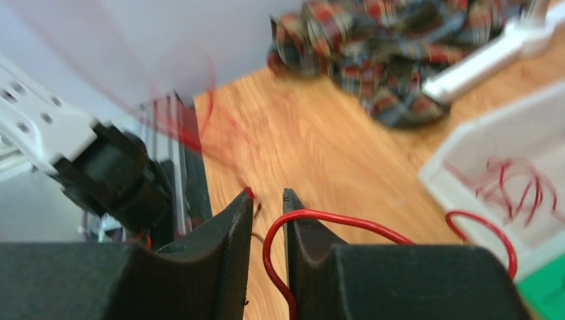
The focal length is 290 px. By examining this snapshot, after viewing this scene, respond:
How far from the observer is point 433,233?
0.947ft

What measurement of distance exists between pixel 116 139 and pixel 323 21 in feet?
1.098

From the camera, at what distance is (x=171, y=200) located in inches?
15.77

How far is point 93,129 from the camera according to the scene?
0.953 feet

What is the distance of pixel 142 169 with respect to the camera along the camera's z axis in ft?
1.075

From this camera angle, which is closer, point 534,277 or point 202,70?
point 534,277

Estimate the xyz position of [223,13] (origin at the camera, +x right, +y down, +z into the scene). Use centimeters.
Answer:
(-11.0, -27.5, 53.7)

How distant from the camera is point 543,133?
0.973ft

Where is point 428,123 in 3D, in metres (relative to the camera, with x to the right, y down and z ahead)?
(0.182, -0.046, 0.361)

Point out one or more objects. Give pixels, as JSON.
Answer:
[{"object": "glossy red wire", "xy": [321, 217]}]

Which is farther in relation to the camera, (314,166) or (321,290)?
(314,166)

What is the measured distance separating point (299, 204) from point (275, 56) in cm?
42.0

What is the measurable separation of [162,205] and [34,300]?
373 millimetres

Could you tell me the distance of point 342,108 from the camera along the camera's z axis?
44.4cm

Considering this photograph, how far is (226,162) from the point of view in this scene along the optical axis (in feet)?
1.430

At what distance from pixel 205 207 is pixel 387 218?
0.767 feet

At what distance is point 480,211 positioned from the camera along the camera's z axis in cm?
24.7

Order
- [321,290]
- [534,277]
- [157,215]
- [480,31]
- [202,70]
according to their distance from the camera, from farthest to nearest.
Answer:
[202,70] > [480,31] > [157,215] > [534,277] > [321,290]
